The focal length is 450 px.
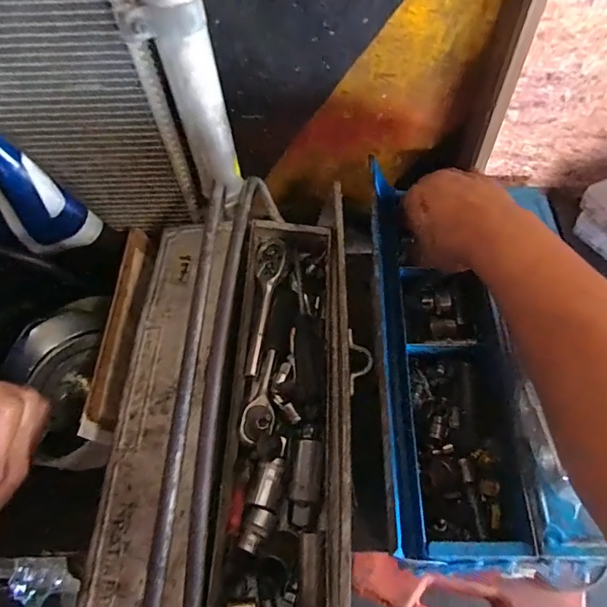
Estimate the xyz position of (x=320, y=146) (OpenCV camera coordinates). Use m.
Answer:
(0.021, -0.185, 0.544)

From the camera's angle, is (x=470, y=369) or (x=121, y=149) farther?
(x=121, y=149)

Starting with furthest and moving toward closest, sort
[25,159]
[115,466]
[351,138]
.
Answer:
1. [351,138]
2. [25,159]
3. [115,466]

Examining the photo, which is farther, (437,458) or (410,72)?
(410,72)

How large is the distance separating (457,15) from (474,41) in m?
0.030

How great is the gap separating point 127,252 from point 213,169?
0.131m

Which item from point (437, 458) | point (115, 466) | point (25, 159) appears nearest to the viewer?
point (115, 466)

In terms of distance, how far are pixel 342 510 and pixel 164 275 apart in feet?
0.890

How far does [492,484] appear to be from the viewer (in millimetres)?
361

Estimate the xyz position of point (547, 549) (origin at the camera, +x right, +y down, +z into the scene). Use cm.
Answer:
(16.6, 16.7, 29.4)

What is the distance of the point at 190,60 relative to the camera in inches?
13.99

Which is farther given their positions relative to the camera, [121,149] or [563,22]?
[121,149]

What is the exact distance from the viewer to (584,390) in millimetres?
245

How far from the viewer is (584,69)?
0.394 meters

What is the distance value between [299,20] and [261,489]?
0.407m

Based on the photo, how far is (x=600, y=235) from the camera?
433mm

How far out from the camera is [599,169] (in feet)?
1.582

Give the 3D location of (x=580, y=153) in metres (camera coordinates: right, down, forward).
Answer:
(0.291, -0.157, 0.466)

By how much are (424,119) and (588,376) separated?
36.1 centimetres

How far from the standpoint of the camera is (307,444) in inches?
14.48

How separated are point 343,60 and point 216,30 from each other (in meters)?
0.121

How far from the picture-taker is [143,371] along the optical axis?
376 millimetres

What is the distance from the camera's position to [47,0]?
0.348 m
